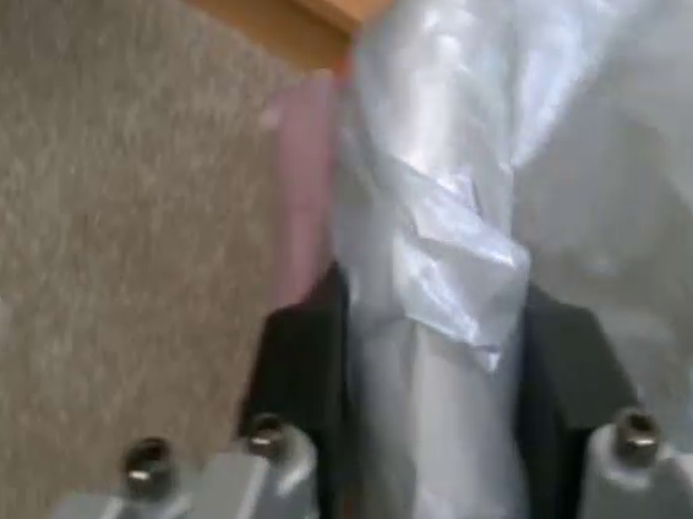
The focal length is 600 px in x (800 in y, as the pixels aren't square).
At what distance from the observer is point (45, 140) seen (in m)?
0.399

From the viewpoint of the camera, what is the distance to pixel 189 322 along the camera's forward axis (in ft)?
1.277

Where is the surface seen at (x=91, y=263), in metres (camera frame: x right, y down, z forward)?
(-0.160, 0.002, 0.382)

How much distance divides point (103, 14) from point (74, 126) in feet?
0.250

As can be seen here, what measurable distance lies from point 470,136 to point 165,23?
0.405m

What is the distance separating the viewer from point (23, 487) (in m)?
0.327

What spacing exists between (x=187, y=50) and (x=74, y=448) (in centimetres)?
23.3

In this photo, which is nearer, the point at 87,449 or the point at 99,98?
the point at 87,449

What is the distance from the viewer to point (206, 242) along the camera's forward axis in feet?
1.353

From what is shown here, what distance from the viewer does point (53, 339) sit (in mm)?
360

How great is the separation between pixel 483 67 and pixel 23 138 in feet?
1.207

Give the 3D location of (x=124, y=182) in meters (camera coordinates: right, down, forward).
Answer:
(-0.149, -0.038, 0.409)

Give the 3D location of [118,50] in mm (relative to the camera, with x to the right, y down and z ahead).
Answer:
(-164, -112, 440)

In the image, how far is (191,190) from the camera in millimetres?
424

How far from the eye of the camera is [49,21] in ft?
1.404

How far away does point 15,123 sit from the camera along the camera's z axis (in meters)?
0.394

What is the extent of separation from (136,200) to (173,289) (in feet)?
0.177

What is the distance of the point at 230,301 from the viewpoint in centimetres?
40.2

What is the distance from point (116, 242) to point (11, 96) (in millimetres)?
101
